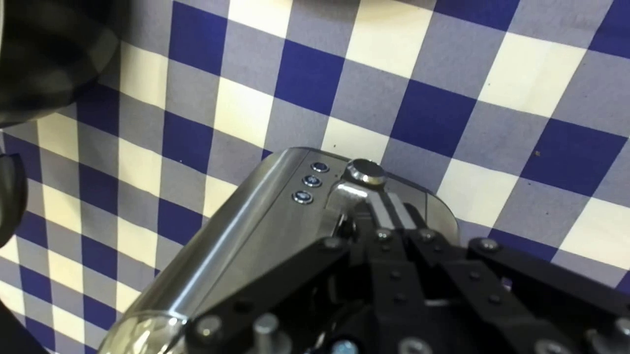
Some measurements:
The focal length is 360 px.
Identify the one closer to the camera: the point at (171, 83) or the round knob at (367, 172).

the round knob at (367, 172)

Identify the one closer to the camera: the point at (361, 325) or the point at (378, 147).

the point at (361, 325)

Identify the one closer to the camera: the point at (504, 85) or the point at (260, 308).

the point at (260, 308)

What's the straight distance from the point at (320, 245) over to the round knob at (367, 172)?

3.8 in

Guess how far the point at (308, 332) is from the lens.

4.2 in

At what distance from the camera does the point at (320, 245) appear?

4.7 in

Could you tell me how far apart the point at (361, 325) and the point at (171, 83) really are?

10.1 in

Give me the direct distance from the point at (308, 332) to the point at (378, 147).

6.7 in

